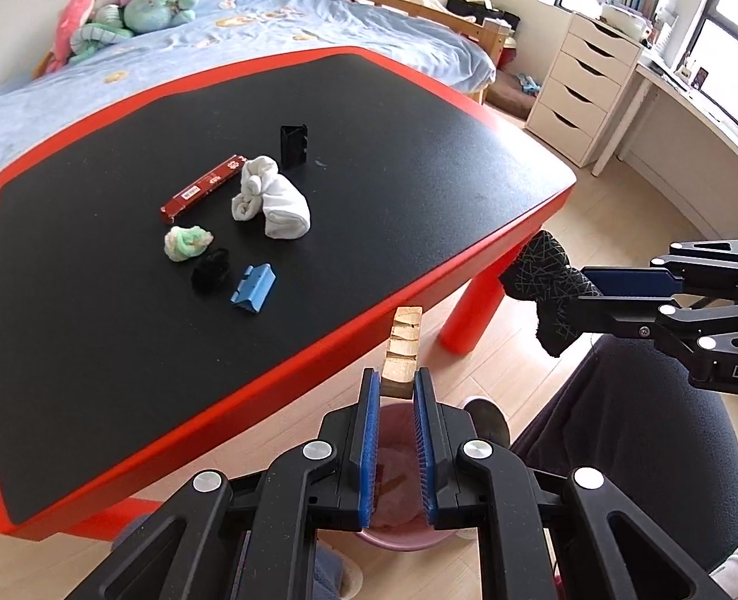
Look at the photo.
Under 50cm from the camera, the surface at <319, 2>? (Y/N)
N

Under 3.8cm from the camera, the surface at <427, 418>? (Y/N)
N

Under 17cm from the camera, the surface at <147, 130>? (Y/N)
N

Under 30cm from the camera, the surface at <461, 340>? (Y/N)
N

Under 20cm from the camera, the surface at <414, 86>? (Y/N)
N

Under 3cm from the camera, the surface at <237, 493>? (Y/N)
N

